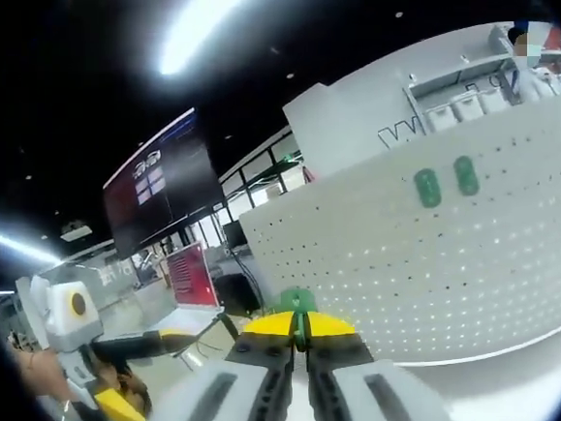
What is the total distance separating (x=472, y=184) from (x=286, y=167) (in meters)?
4.049

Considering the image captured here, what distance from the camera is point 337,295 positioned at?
0.307 metres

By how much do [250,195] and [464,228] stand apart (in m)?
4.948

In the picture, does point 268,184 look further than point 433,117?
Yes

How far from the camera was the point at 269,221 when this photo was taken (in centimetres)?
36.1

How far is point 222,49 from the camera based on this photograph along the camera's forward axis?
1.492 m

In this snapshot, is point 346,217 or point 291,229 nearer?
point 346,217

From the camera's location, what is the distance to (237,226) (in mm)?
2955

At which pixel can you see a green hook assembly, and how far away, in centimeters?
(296,300), 11.6 centimeters

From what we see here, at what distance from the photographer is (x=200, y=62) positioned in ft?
5.097

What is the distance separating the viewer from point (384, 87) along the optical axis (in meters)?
2.058

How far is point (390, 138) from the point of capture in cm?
222.7

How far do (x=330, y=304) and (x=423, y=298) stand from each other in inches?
6.31

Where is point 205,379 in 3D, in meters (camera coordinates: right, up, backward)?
(-0.025, -0.053, -0.045)

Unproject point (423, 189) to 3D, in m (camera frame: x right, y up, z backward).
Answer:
(0.160, 0.025, -0.189)

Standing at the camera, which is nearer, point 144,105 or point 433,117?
point 433,117

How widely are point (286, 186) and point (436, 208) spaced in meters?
4.086

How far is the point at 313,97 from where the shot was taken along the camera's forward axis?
8.592 ft
